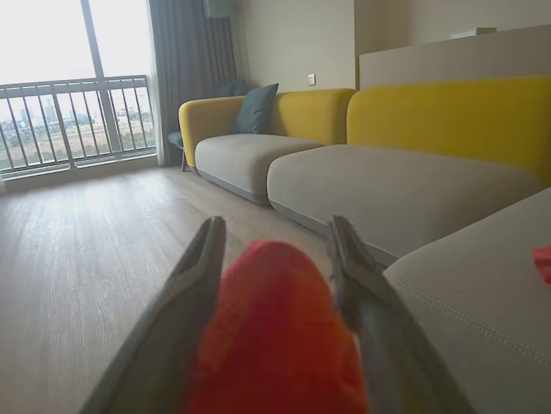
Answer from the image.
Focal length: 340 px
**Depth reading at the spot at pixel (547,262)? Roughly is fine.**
Approximately 0.5 meters

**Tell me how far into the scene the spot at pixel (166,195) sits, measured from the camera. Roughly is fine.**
Approximately 2.4 meters

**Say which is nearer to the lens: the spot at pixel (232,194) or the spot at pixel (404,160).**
The spot at pixel (404,160)

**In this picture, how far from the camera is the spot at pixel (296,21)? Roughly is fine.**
Approximately 2.5 meters

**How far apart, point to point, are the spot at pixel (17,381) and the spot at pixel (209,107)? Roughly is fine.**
Approximately 2.2 meters

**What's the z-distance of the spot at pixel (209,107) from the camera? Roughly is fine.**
Approximately 2.7 meters

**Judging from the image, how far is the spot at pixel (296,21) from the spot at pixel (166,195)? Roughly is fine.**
Approximately 1.7 meters

